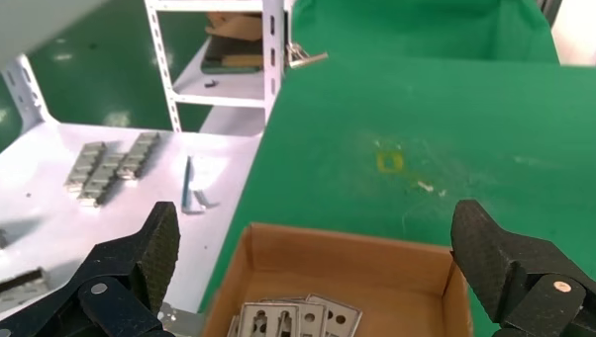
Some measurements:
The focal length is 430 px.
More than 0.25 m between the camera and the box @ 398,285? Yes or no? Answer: yes
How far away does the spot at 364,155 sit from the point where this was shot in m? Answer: about 0.53 m
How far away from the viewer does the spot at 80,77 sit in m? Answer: about 2.26 m
